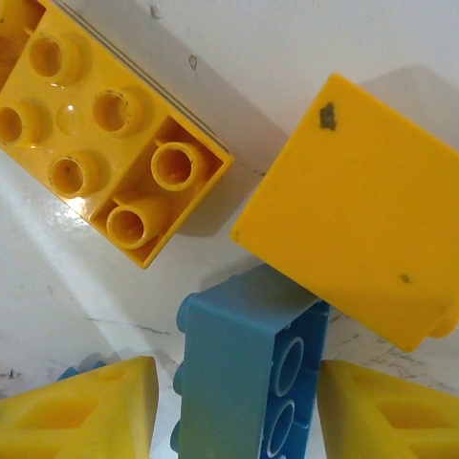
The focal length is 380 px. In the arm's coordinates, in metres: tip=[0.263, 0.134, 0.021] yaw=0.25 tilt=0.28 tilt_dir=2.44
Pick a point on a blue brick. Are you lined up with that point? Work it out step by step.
Blue brick: pixel (236, 383)
Where the gripper would land: (238, 377)
Error right in the image ≈ 0.004 m
Error up in the image ≈ 0.012 m
Image right, in the arm's axes = (cos(yaw), sin(yaw)) = (cos(0.25), sin(0.25)) = (0.969, 0.247)
Image up, in the arm's axes = (-sin(yaw), cos(yaw)) = (-0.247, 0.969)
Move = error right × image right + error up × image up = 0.004 × (0.969, 0.247) + 0.012 × (-0.247, 0.969) = (0.001, 0.013) m
New position = tip + move = (0.263, 0.134) + (0.001, 0.013) = (0.264, 0.147) m
Distance to move = √(0.001² + 0.013²) = 0.013 m
Lined up (within 0.02 m)? 0.013 < 0.02, so yes
